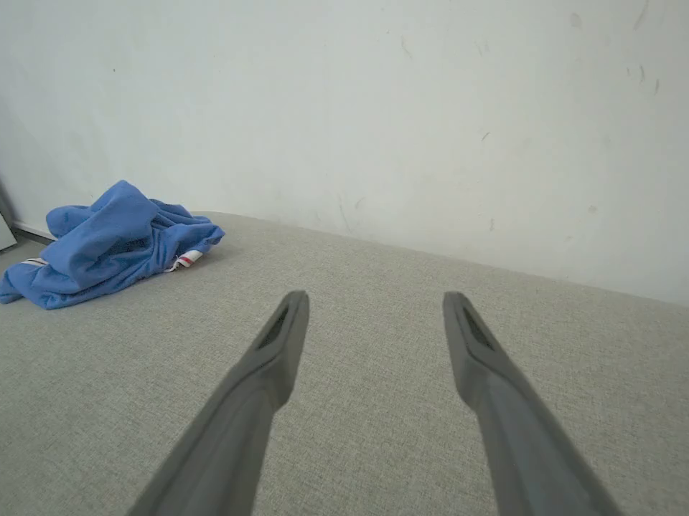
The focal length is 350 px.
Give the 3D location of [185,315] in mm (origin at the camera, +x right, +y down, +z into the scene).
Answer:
(-147, 54, 338)

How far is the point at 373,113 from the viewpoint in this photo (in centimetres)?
53.6

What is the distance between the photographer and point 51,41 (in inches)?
33.11

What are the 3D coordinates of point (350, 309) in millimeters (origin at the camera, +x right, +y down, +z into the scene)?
(6, 48, 326)

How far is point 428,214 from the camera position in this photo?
0.564 metres

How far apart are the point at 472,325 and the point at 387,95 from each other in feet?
1.603

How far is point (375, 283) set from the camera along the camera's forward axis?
36.7 cm

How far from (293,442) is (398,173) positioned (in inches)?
17.37

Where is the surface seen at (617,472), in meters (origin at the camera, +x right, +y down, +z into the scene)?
(0.153, 0.120, 0.171)

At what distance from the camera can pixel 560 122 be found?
41.4 centimetres

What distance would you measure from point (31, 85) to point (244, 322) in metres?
1.076

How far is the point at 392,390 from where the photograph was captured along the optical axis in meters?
0.237

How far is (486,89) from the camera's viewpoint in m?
0.442

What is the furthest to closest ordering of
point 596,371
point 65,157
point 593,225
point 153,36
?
point 65,157
point 153,36
point 593,225
point 596,371

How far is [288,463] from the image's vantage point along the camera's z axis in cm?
20.2

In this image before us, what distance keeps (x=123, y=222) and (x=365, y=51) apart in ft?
1.228

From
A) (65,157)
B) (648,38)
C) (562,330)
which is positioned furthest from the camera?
(65,157)

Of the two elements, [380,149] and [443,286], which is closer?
[443,286]

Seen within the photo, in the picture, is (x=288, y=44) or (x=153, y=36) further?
(x=153, y=36)

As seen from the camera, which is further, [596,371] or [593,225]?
[593,225]

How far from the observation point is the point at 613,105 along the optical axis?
379mm

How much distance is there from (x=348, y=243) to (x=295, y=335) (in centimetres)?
39.2

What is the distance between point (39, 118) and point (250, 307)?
3.552ft
